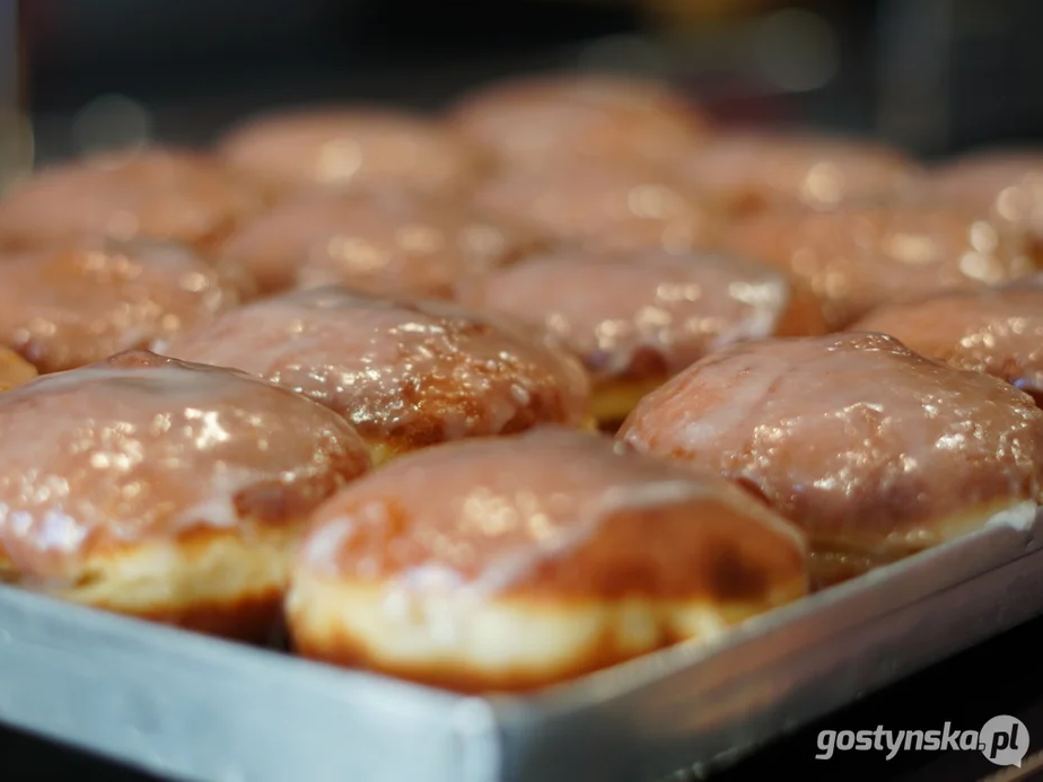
In this picture, how far from the camera is the glazed donut at (x=532, y=562), in mm? Leave out the unit.
=> 396
How much distance separates the camera from point (x=940, y=585), in mm? Leave out the unit.
=> 428
depth of point (x=385, y=565)
I need it in mm. Leave out the unit.
=> 404
Tell me how far it is between point (x=642, y=284) and the glazed donut at (x=532, y=562). I need it in mm. Leave out the unit.
=> 194
